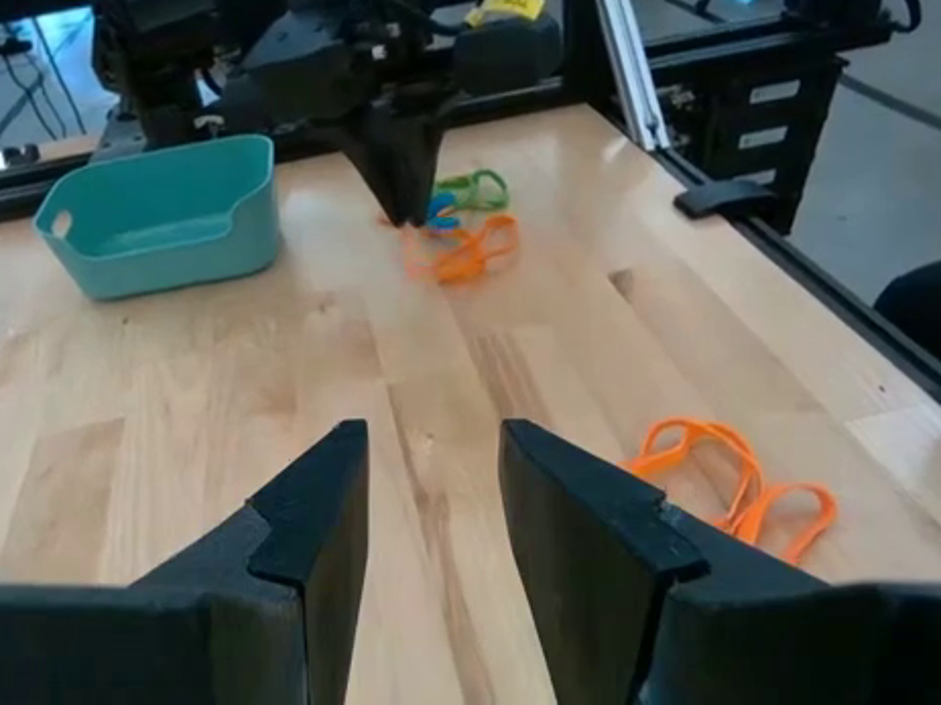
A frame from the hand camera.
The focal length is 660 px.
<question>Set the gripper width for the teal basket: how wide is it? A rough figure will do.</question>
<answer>Around 14 centimetres.</answer>
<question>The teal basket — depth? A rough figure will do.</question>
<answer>Around 49 centimetres.</answer>
